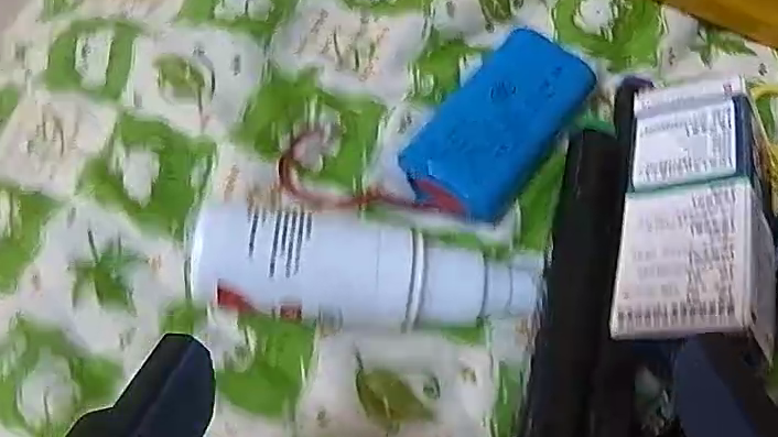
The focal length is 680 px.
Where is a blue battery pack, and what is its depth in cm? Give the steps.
Location: (499, 124)
Opposite edges: (451, 93), (544, 163)
Size in pixels = √((544 - 451)² + (163 - 93)²) = 116 px
Actual size ≈ 3.6 cm
Depth = focal length × actual size / size in pixels = 680 × 3.6 / 116 = 21.1 cm
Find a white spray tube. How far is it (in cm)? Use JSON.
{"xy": [356, 273], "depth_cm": 16.9}
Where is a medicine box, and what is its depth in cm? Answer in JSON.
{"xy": [687, 224], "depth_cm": 15.8}
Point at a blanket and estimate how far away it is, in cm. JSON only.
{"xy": [36, 207], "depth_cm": 19.3}
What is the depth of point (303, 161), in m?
0.205
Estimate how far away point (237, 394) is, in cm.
16.4
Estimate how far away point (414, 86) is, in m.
0.224
